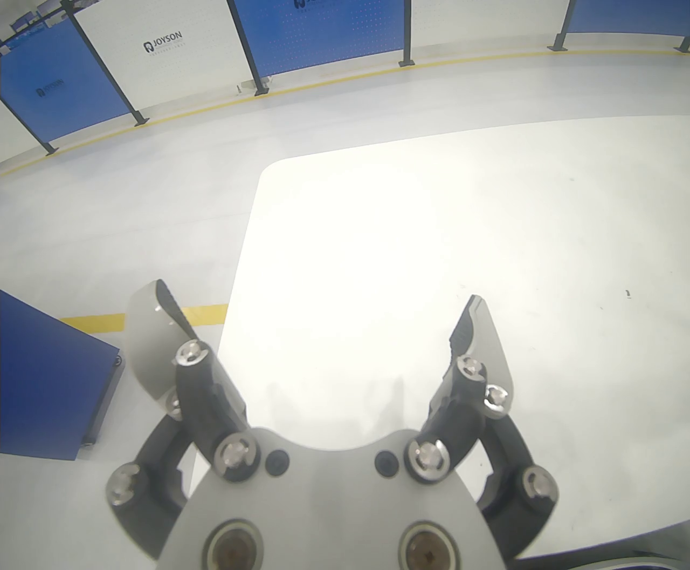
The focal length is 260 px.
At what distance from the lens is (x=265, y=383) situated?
28.4cm

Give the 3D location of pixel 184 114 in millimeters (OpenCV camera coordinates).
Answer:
(-1648, -1860, 2717)

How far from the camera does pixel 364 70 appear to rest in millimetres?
2519

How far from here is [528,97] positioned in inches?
71.72

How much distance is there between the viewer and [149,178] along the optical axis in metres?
2.04

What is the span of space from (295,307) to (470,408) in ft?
0.91

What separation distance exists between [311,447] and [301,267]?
21.9 centimetres

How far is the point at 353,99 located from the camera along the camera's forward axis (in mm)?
2223

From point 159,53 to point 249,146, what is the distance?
1544mm

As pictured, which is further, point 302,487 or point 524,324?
point 524,324

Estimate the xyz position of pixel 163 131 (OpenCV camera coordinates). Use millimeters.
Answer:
(-1773, -1573, 2552)

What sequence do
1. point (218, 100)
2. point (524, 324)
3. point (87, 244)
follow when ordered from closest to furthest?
point (524, 324), point (87, 244), point (218, 100)

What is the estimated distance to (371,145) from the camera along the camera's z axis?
0.52m

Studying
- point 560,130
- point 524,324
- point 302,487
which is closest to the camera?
point 302,487

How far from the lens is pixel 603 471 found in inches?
7.51

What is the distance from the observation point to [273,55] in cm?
241.0

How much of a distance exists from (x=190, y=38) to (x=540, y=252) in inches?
132.37

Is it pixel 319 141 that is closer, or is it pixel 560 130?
pixel 560 130

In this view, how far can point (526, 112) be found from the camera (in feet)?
5.66

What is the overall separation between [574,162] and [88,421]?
177.4 cm

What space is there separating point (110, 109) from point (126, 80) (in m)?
0.48

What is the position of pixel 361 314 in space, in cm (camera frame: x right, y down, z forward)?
(3.2, 3.6, 31.1)

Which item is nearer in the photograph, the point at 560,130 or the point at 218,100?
the point at 560,130
